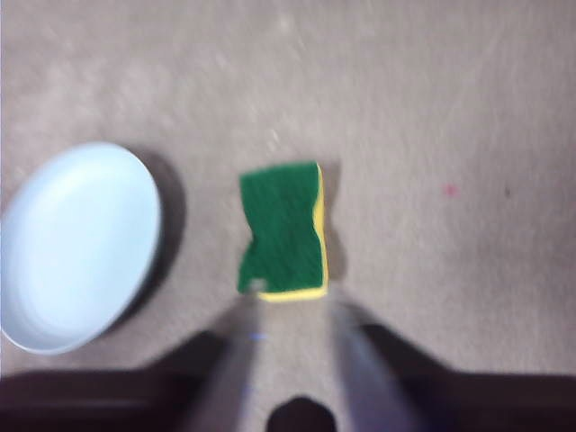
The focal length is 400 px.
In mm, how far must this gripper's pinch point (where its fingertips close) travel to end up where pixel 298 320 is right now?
184

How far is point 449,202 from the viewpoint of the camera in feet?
0.980

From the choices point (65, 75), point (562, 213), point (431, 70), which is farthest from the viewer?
point (65, 75)

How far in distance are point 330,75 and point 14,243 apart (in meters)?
0.369

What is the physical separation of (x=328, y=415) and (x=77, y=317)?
24.4 cm

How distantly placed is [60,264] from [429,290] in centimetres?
34.9

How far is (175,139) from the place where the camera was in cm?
41.4

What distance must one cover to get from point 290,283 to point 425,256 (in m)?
0.099

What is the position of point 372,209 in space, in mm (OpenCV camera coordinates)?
(60, -4, 318)

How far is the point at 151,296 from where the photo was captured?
1.193ft

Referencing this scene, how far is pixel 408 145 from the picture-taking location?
0.324 meters

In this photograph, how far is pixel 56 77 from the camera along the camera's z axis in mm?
519

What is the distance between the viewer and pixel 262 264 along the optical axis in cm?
29.9

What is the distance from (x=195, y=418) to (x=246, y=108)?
356 millimetres

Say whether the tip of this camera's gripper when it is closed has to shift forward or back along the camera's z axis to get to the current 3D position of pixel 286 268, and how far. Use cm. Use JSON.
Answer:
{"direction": "forward", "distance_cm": 16.1}

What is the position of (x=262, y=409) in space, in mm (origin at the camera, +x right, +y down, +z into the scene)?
(-24, 143, 298)

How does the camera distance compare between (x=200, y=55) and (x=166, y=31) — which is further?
(x=166, y=31)

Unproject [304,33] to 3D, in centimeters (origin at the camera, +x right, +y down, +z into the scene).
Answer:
(0.9, -17.9, 40.1)

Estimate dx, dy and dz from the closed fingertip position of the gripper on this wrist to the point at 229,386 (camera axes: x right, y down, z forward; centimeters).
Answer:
(-1.4, 1.2, -4.4)

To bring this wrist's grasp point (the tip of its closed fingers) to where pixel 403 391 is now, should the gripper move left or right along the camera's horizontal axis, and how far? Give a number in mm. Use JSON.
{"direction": "right", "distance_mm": 19}

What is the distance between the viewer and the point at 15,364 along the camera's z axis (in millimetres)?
392

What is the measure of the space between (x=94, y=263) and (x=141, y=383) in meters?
0.377

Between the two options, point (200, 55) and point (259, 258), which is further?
point (200, 55)

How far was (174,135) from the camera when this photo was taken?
41.7cm

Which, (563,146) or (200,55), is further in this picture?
(200,55)

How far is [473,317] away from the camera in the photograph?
269 mm

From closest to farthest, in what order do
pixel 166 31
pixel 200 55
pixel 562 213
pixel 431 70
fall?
1. pixel 562 213
2. pixel 431 70
3. pixel 200 55
4. pixel 166 31
